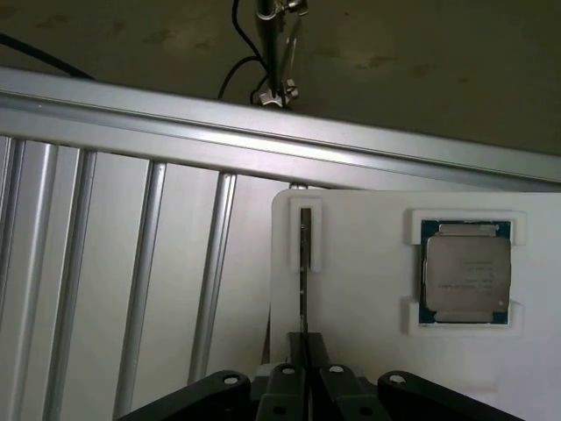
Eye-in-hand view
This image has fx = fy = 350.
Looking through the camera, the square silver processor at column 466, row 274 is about 17.1 cm away.
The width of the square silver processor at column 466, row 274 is 4.3 cm.
